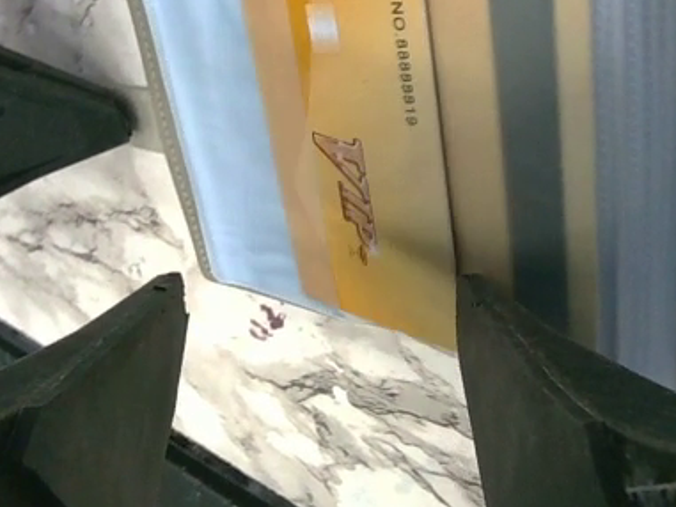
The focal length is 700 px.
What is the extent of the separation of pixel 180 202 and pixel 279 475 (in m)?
0.119

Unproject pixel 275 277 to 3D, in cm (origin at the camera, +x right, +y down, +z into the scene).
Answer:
(-1.8, 0.7, 20.0)

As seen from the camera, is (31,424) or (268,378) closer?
(31,424)

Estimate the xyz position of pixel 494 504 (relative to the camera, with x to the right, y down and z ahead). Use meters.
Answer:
(0.026, 0.041, 0.117)

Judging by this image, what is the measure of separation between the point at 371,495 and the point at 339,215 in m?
0.125

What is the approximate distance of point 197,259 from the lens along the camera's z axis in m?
0.242

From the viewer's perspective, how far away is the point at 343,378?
0.227 metres

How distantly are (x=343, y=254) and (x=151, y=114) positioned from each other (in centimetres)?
9.0

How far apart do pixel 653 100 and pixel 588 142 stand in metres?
0.012

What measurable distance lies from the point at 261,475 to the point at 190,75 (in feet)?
0.574

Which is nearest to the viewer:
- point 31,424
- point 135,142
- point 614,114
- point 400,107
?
point 31,424

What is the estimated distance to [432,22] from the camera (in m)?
0.124

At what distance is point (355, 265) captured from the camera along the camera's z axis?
171mm

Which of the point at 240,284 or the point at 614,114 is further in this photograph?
the point at 240,284

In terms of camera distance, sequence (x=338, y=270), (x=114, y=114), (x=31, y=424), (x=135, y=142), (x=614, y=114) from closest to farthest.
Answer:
(x=31, y=424) < (x=614, y=114) < (x=338, y=270) < (x=114, y=114) < (x=135, y=142)

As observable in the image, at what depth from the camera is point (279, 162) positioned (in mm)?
177

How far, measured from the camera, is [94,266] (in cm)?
29.3

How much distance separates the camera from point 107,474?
0.338 feet

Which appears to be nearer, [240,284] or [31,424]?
[31,424]

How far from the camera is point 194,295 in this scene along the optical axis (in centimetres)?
25.6

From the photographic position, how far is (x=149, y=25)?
185 mm

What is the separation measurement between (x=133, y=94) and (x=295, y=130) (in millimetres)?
82

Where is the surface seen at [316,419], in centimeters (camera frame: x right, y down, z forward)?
(-0.7, 5.7, 24.7)
